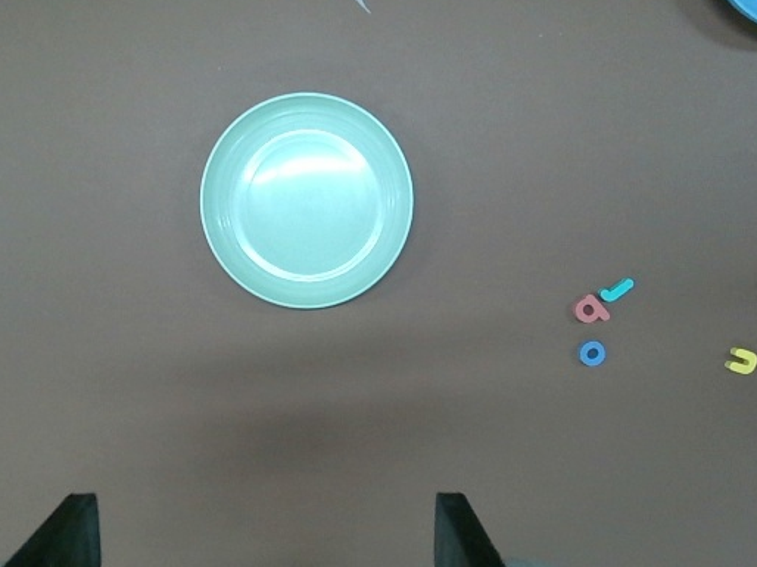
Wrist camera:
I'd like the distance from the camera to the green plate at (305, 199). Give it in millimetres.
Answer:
546 mm
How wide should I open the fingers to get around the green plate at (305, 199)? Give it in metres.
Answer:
0.198 m
